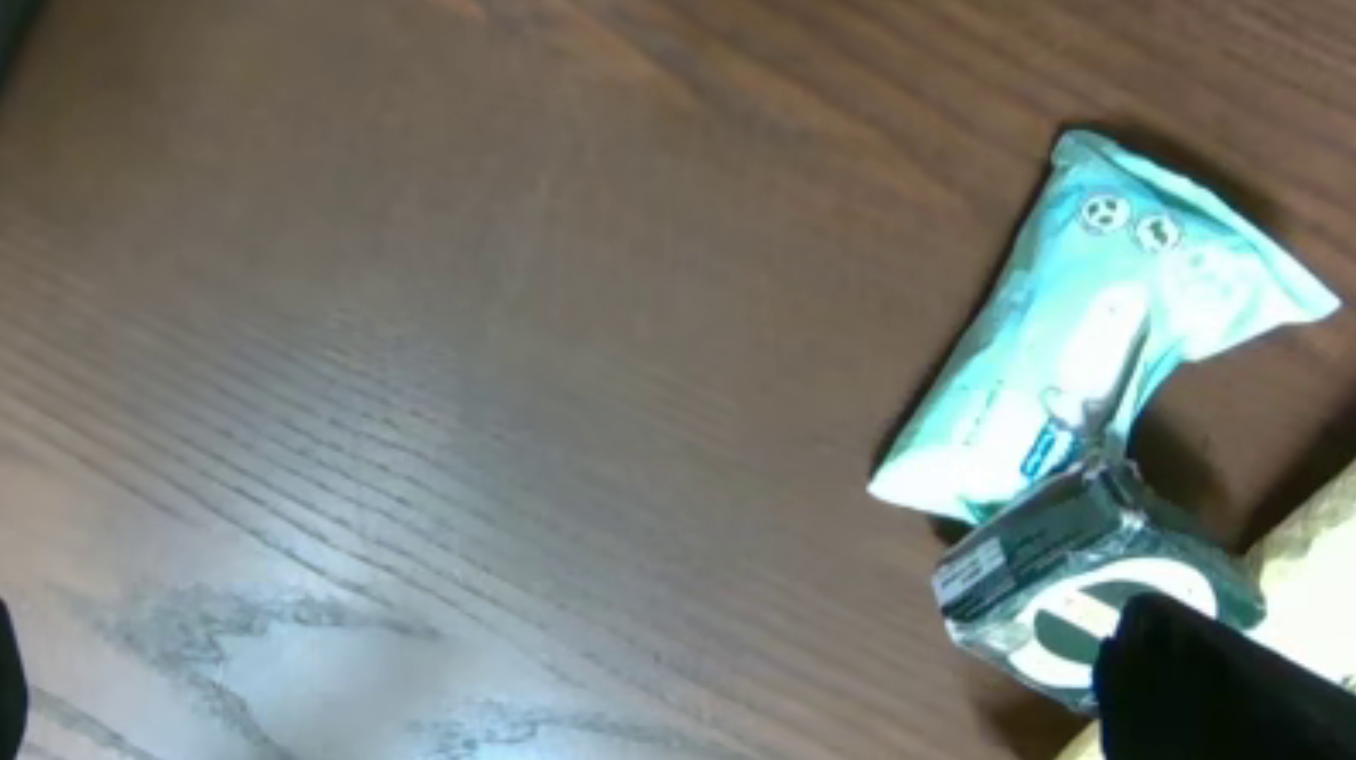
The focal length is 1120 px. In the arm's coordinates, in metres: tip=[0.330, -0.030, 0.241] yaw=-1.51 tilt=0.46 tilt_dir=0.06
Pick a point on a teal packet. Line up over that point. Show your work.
Teal packet: at (1145, 282)
Spot straight below the gripper: (544, 384)
Offset right in the picture ≈ 0.168 m
Offset up in the picture ≈ 0.034 m
Picture right, in the arm's axes = (cos(yaw), sin(yaw)) = (cos(-1.51), sin(-1.51)) = (0.061, -0.998)
Picture up, in the arm's axes = (-sin(yaw), cos(yaw)) = (0.998, 0.061)
Move = offset right × picture right + offset up × picture up = 0.168 × (0.061, -0.998) + 0.034 × (0.998, 0.061) = (0.044, -0.166) m
Target = tip + move = (0.330, -0.030) + (0.044, -0.166) = (0.374, -0.196) m
Distance to move = √(0.044² + (-0.166)²) = 0.172 m
Already lined up (within 0.02 m)? 0.172 ≥ 0.02, so no
